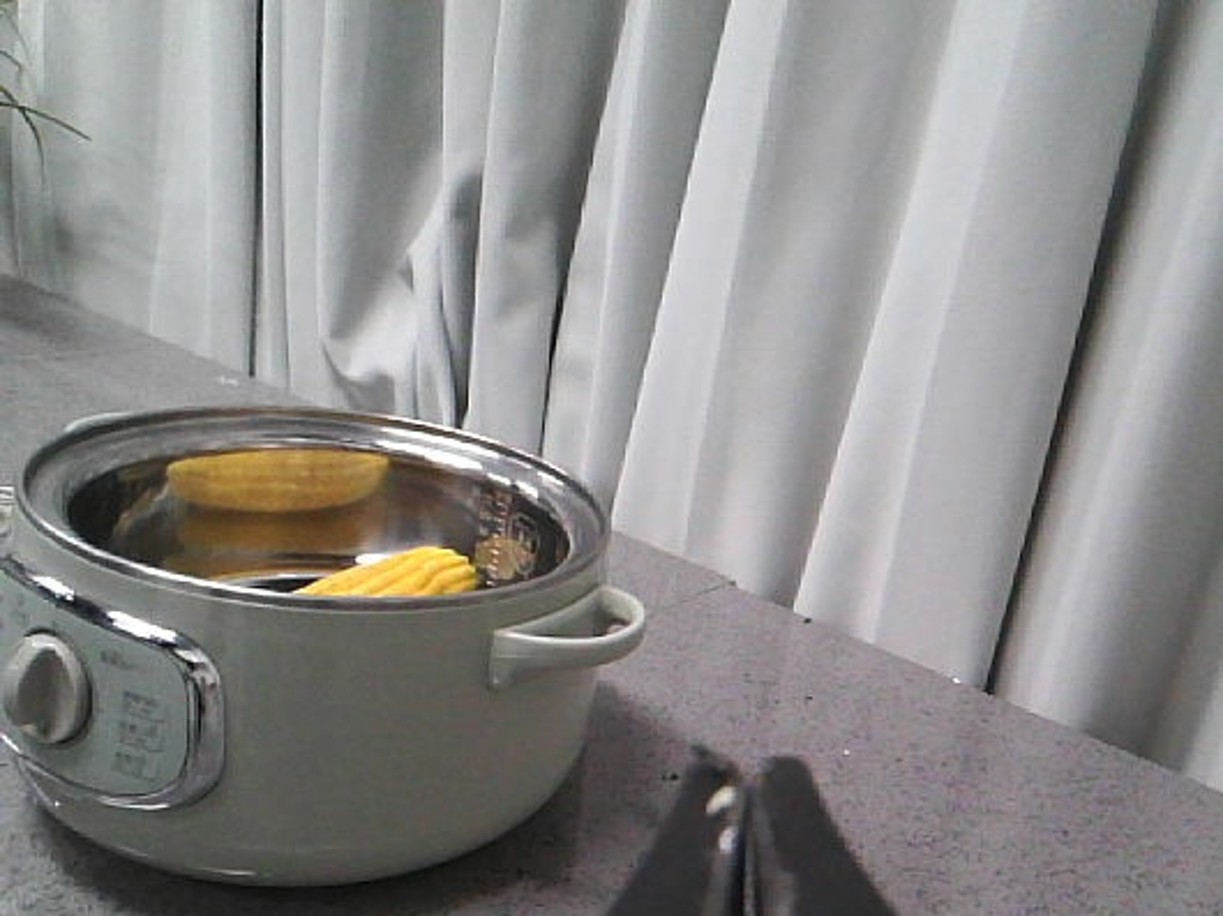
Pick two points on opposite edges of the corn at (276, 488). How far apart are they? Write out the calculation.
True size ≈ 3.1 cm
Opposite edges: (276, 448), (276, 511)
Apparent size = 511 - 448 = 63 px
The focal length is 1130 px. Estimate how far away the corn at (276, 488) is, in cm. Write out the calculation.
Distance = focal length * true size / apparent size = 1130 * 3.1 / 63 = 55.6 cm
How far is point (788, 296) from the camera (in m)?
0.779
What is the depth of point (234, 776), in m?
0.397
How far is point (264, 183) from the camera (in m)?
1.060
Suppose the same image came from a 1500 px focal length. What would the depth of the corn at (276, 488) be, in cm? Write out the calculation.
Distance = focal length * true size / apparent size = 1500 * 3.1 / 63 = 73.8 cm
